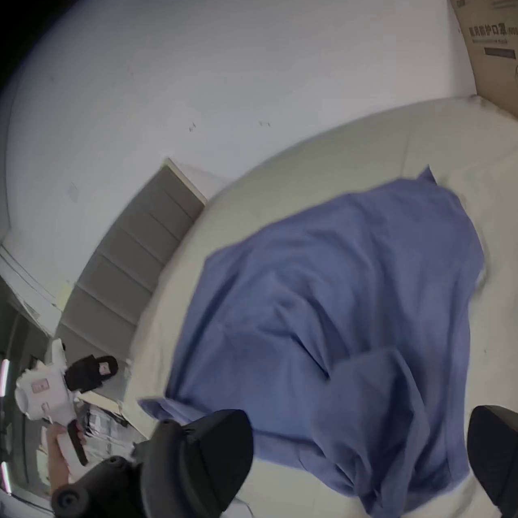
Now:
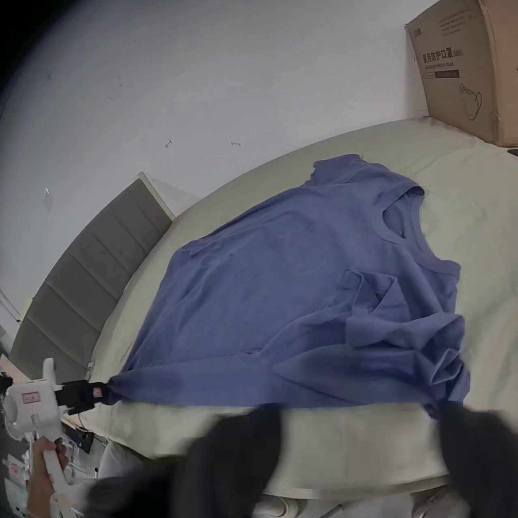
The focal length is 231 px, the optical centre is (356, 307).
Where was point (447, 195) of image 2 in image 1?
[510, 224]
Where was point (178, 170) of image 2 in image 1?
[204, 156]
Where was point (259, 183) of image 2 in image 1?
[292, 172]
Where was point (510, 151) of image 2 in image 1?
out of view
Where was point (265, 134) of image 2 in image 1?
[295, 114]
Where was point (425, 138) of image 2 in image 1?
[478, 127]
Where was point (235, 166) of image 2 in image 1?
[266, 149]
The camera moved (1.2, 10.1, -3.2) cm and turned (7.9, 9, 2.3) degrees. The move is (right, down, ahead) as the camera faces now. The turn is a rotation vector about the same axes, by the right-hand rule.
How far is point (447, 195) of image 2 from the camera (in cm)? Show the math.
Same point in image 1: (510, 224)
Lens distortion: too large to triangulate
Depth ≈ 33.4 cm
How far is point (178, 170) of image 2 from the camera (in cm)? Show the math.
Same point in image 1: (204, 156)
Lens distortion: too large to triangulate
Depth ≈ 84.5 cm
